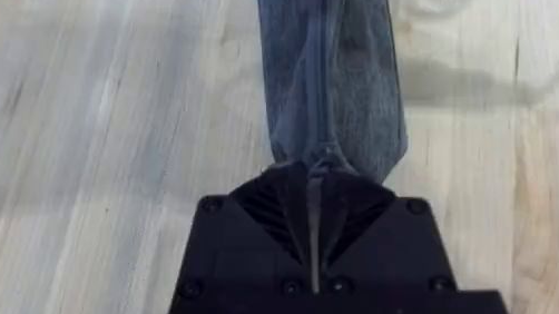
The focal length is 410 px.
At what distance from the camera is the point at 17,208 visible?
0.871ft

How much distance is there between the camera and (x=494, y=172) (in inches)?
10.46

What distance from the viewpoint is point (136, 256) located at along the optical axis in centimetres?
25.9

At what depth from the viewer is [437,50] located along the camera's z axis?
282 mm

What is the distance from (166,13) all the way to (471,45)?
0.717 ft

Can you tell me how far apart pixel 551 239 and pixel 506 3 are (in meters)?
0.173

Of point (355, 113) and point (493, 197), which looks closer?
point (355, 113)

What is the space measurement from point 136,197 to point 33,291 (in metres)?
0.078

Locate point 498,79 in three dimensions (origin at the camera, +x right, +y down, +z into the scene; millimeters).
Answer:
(156, -55, 278)

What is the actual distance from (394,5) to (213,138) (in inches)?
6.38

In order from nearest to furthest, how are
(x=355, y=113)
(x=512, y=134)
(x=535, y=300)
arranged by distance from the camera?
(x=355, y=113), (x=535, y=300), (x=512, y=134)

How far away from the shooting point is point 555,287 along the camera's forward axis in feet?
0.825

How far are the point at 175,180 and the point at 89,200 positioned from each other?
0.053 m

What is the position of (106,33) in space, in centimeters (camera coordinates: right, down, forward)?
(-11.8, -8.5, 28.7)

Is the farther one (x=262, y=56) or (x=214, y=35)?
(x=214, y=35)

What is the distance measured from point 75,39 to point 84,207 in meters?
0.115

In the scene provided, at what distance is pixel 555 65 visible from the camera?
0.918 ft

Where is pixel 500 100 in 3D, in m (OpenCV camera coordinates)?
(0.156, -0.040, 0.275)

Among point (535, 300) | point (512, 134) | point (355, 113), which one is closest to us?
point (355, 113)

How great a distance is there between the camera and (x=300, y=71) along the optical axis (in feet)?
0.714

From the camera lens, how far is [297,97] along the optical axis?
0.718 ft

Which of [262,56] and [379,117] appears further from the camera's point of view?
[262,56]

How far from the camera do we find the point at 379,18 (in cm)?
23.6
